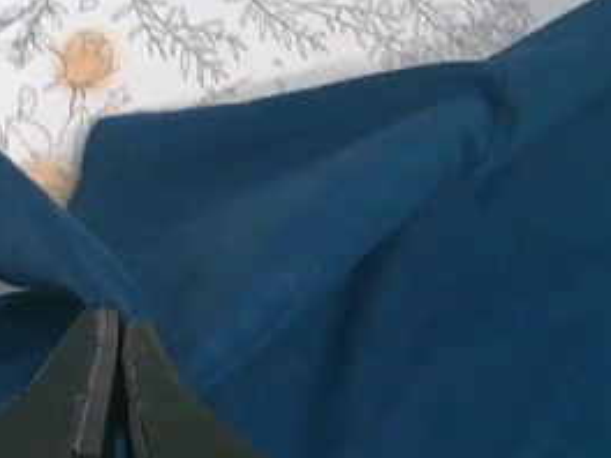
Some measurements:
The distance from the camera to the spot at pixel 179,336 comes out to 0.238 metres.
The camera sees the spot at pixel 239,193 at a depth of 0.284 metres.
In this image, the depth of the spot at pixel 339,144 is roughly 0.294 metres.
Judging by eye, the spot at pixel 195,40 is 0.310 metres from the camera.
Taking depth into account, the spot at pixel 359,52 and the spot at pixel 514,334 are 0.107 metres apart.
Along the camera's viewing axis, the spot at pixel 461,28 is 0.333 metres out.
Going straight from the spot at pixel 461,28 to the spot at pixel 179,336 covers 0.162 metres.
